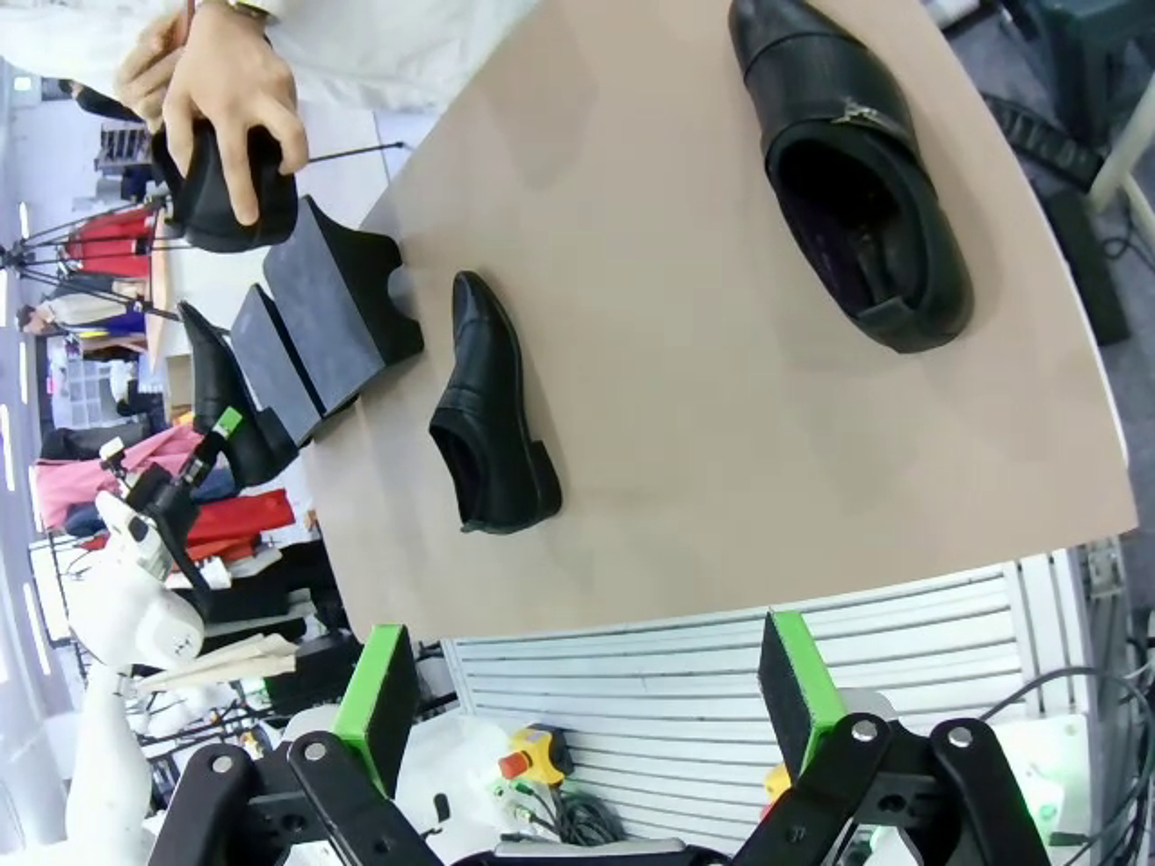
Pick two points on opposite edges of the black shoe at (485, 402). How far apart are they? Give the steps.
Actual size ≈ 9.1 cm
Edges: (433, 417), (522, 392)
Apparent size = sqrt((522 - 433)^2 + (417 - 392)^2) = 92 px
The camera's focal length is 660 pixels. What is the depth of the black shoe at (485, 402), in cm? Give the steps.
Distance from the camera = focal length * actual size / apparent size = 660 * 9.1 / 92 = 65.3 cm
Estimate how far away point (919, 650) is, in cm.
52.3
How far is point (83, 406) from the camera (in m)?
4.96
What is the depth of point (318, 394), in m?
0.90
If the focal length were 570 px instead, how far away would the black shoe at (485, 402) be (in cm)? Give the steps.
Distance from the camera = focal length * actual size / apparent size = 570 * 9.1 / 92 = 56.4 cm
